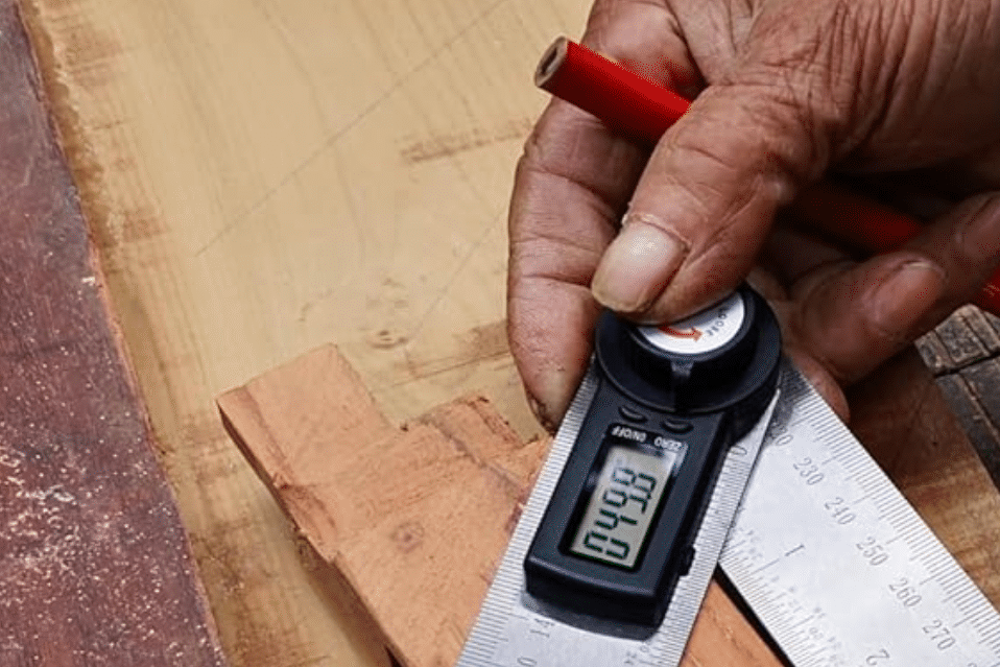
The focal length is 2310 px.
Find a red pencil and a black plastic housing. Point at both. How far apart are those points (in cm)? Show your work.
Red pencil: pixel (859, 221), depth ≈ 38.7 cm
Black plastic housing: pixel (664, 417), depth ≈ 34.8 cm
Difference across the image ≈ 4.7 cm
Depth difference = 38.7 - 34.8 = 3.9 cm
Total distance = √(difference across the image² + depth difference²) = √(4.7² + 3.9²) = 6.1 cm
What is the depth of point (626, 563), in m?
0.333
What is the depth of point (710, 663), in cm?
33.2
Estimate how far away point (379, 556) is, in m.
0.340
